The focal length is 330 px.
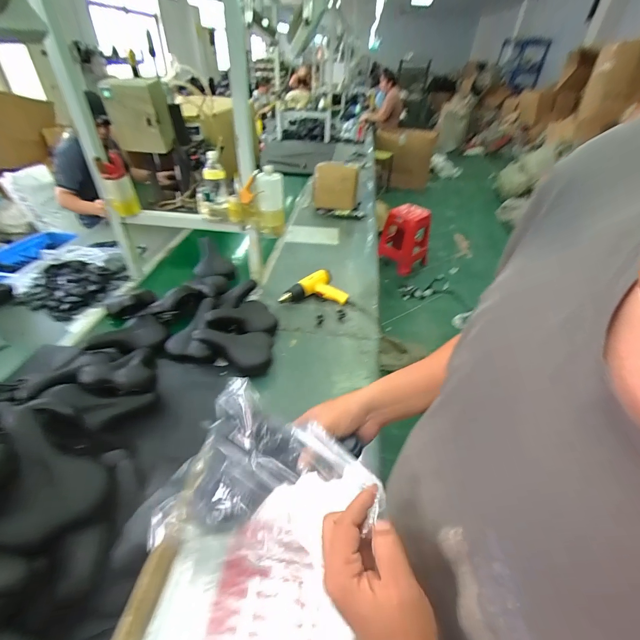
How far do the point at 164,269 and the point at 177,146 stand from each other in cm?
76.5

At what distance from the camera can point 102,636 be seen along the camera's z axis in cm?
54.6

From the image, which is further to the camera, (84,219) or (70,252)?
(84,219)

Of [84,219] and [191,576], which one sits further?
[84,219]

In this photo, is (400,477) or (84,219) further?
(84,219)

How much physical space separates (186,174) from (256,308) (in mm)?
1299

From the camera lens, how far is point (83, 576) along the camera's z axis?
22.06 inches

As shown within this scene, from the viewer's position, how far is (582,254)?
0.715 feet

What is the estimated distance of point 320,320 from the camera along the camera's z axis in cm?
128.8

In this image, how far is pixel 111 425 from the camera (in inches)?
32.17

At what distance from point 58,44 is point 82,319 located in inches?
34.67

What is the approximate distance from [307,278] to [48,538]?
1111mm

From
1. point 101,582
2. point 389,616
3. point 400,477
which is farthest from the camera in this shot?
point 101,582

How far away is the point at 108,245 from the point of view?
5.399ft

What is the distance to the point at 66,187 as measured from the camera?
6.100 ft

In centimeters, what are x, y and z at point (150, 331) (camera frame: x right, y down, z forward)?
(-60.0, 3.9, 116.0)

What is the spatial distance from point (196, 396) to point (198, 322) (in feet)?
0.94

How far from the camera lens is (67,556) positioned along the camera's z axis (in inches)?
22.01

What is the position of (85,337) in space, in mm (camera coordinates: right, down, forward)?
(-885, 65, 1237)

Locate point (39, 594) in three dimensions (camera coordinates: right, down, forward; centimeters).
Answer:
(-44.9, 43.9, 52.5)

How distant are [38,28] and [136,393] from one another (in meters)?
0.92

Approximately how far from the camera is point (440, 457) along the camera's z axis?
30.9cm

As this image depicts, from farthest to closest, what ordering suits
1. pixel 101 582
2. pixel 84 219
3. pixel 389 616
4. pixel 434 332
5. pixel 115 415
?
pixel 434 332 → pixel 84 219 → pixel 115 415 → pixel 101 582 → pixel 389 616
